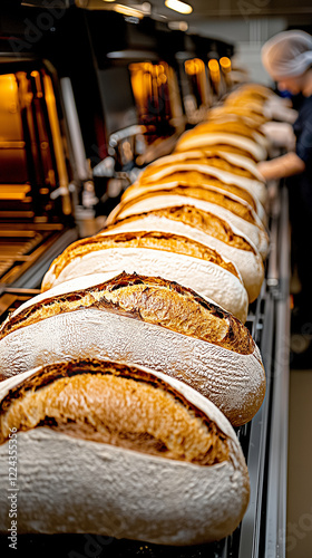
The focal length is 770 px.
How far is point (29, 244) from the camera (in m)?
1.545
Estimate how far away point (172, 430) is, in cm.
87.5
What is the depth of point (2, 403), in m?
0.901
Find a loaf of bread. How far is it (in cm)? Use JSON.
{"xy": [156, 261], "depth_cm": 114.0}
